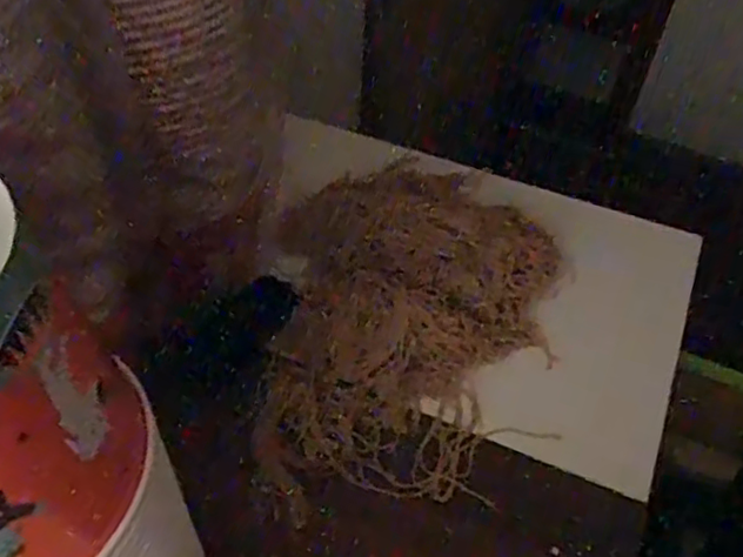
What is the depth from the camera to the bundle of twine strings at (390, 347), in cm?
62.1
